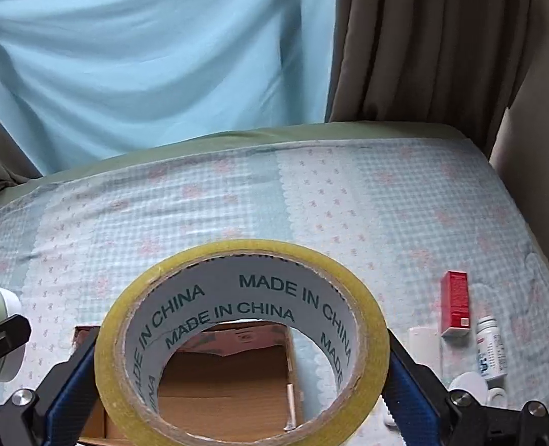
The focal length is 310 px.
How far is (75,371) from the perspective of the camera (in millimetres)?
73

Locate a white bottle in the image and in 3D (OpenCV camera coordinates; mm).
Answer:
(492, 349), at (353, 190, 377)

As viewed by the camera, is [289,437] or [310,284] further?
[310,284]

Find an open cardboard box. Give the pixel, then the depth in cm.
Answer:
(230,394), 38.5 cm

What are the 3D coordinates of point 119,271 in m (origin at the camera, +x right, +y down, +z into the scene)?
(-0.282, 0.087, 0.516)

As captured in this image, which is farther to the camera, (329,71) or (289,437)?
(329,71)

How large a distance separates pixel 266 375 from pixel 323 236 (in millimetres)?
263

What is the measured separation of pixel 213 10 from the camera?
69.0 cm

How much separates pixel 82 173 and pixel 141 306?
0.751m

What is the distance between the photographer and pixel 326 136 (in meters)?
0.741

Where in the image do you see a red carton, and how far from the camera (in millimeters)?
(455,303), 425 millimeters

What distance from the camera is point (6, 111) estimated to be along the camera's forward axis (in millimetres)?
702

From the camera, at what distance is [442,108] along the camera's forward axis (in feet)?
2.519

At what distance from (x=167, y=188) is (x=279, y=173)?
24.0cm

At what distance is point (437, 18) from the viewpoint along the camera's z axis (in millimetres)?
569

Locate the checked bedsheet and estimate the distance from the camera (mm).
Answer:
(289, 201), 606 mm

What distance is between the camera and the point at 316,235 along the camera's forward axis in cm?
55.9

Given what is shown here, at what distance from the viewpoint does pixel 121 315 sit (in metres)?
0.094

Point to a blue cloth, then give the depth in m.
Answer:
(136,73), 0.789 m

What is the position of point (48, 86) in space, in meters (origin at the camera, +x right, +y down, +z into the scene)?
(-0.689, -0.447, 0.722)

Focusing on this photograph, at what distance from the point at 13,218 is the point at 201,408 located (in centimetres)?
68.9

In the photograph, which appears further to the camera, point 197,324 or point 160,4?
point 160,4
